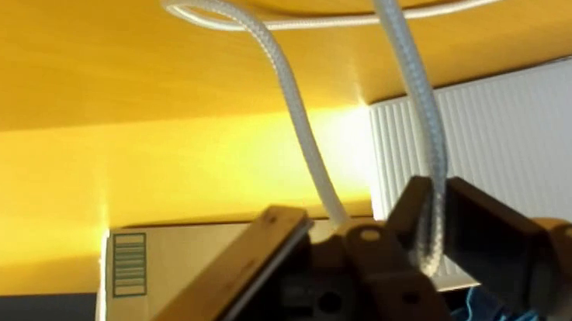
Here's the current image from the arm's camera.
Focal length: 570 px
How far is the spot at (373, 42) from where the picture was taken (cm)? Round it. Don't use digits.
=> thirty-seven centimetres
How far is the spot at (257, 241) from where the picture was taken (cm)? Round it. Don't use digits.
=> thirteen centimetres
How far is the spot at (296, 246) from where the picture was taken (cm)? Round it. Don't use digits.
=> twelve centimetres
How far is the spot at (136, 91) from where the picture was taken (cm)? Round it. Don't use digits.
=> forty centimetres
How far is the spot at (268, 144) from where the picture was taken (cm)? Round it. Don't use digits.
=> fifty-two centimetres
How far is the spot at (528, 253) from where the picture was taken (cm)? Round it. Don't use digits.
=> thirteen centimetres
Give me the depth of the spot at (69, 124). (in cm) Round it. Don't use digits.
=> forty-four centimetres
